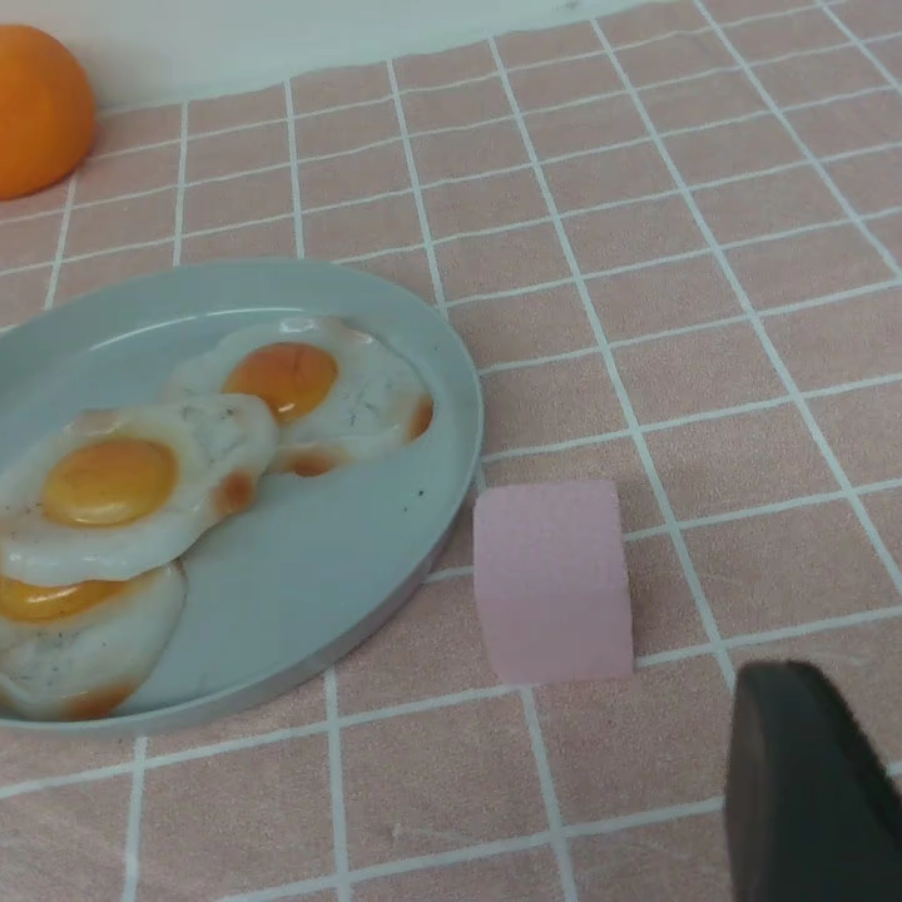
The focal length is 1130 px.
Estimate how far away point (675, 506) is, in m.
0.31
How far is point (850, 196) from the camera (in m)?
0.40
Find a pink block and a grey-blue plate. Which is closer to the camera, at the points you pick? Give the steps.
Pink block: at (550, 553), depth ≈ 25.4 cm
Grey-blue plate: at (311, 565), depth ≈ 31.1 cm
Comparison: 25.4 < 31.1
Answer: pink block
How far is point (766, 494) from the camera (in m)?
0.31
